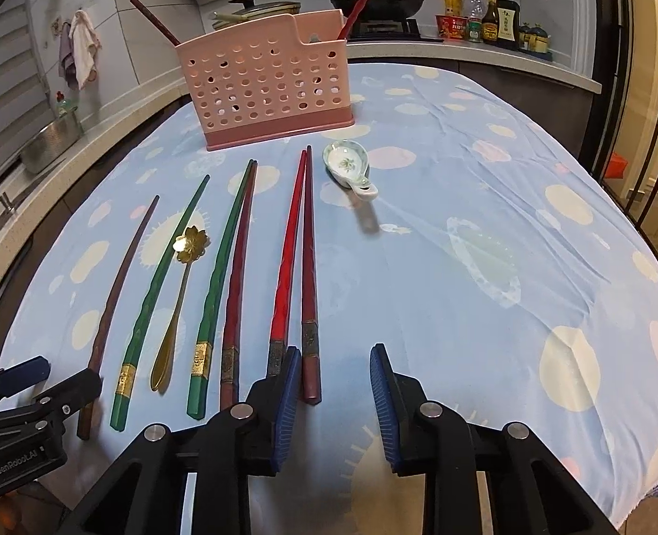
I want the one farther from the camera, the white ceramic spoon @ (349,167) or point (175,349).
That's the white ceramic spoon @ (349,167).
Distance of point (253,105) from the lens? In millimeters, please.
It's about 286 millimeters away.
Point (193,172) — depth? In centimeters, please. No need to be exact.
About 28 centimeters.
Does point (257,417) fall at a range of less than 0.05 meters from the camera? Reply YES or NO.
NO
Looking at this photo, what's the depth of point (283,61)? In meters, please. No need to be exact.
About 0.25 meters.
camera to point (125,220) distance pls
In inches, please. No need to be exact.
I'd estimate 10 inches.
